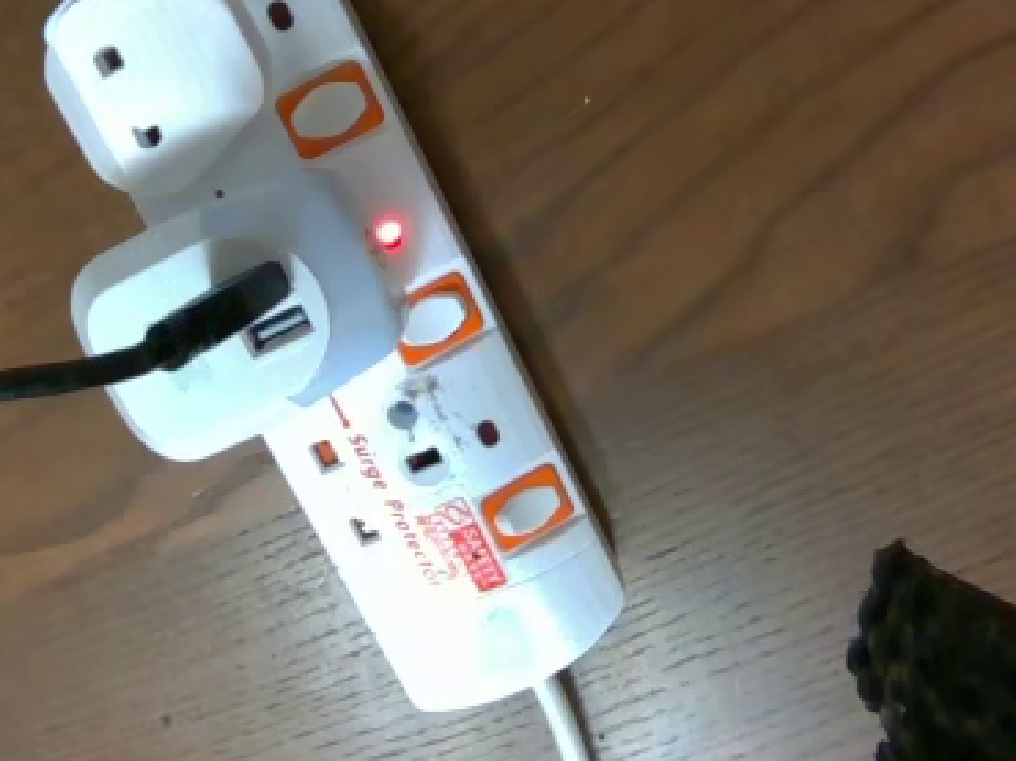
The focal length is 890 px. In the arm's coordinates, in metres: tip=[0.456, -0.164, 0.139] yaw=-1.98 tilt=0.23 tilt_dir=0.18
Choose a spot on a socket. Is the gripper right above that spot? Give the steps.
Socket: at (454, 460)
Spot straight below the gripper: (449, 355)
Error right in the picture ≈ 0.002 m
Error up in the picture ≈ -0.027 m
Picture right, in the arm's axes = (cos(yaw), sin(yaw)) = (cos(-1.98), sin(-1.98)) = (-0.398, -0.917)
Picture up, in the arm's axes = (-sin(yaw), cos(yaw)) = (0.917, -0.398)
Move = error right · picture right + error up · picture up = 0.002 · (-0.398, -0.917) + (-0.027) · (0.917, -0.398) = (-0.026, 0.009) m
Goal = tip + move = (0.456, -0.164) + (-0.026, 0.009) = (0.430, -0.155) m
Distance to move = √((-0.026)² + 0.009²) = 0.028 m
Lined up (within 0.02 m)? 0.028 ≥ 0.02, so no
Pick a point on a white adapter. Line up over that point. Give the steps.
White adapter: at (177, 405)
Spot straight below the gripper: (449, 355)
Error right in the picture ≈ -0.056 m
Error up in the picture ≈ -0.005 m
Picture right, in the arm's axes = (cos(yaw), sin(yaw)) = (cos(-1.98), sin(-1.98)) = (-0.398, -0.917)
Picture up, in the arm's axes = (-sin(yaw), cos(yaw)) = (0.917, -0.398)
Move = error right · picture right + error up · picture up = -0.056 · (-0.398, -0.917) + (-0.005) · (0.917, -0.398) = (0.018, 0.053) m
Goal = tip + move = (0.456, -0.164) + (0.018, 0.053) = (0.474, -0.111) m
Distance to move = √(0.018² + 0.053²) = 0.056 m
Already lined up (within 0.02 m)? 0.056 ≥ 0.02, so no
